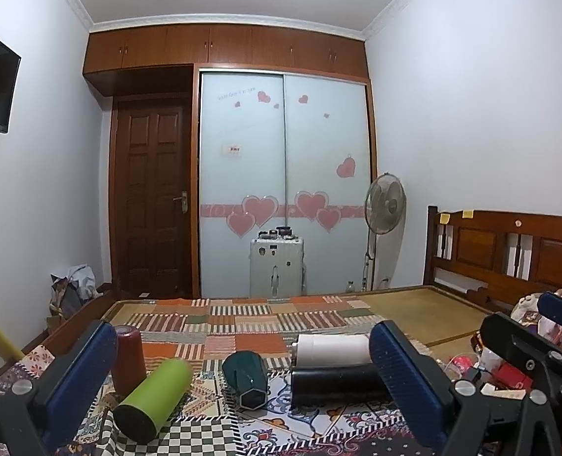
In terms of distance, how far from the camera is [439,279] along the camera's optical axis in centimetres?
175.3

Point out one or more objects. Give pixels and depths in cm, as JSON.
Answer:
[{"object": "white cup", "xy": [334, 348], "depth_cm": 48.1}, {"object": "black flask", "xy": [334, 384], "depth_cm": 40.6}, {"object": "green cup", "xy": [155, 399], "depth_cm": 33.5}, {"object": "dark red cup", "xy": [129, 357], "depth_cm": 38.1}, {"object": "wardrobe doors", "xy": [279, 184], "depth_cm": 241.8}, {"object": "dark teal faceted cup", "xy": [246, 379], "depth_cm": 41.1}]

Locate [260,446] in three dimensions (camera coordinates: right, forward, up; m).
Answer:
(-0.018, 0.320, -0.283)

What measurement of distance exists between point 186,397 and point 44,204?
1836mm

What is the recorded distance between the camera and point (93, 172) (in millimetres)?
2464

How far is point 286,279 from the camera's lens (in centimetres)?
206.3

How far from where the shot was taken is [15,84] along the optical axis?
0.964 metres

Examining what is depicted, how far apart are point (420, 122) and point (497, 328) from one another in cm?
213.8

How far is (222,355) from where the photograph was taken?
3.081ft

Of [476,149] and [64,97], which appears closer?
[476,149]

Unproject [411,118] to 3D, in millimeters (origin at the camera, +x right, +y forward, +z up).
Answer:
(976, 1981, 796)

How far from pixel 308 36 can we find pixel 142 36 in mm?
1469

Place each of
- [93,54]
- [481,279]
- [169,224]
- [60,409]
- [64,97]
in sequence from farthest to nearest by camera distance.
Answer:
1. [169,224]
2. [93,54]
3. [64,97]
4. [481,279]
5. [60,409]

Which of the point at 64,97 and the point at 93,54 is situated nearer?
the point at 64,97

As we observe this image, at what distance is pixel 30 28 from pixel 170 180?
1.961 metres

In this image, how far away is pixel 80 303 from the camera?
1.669 m

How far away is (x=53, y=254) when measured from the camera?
1665mm

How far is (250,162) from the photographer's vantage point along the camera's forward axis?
236.5cm
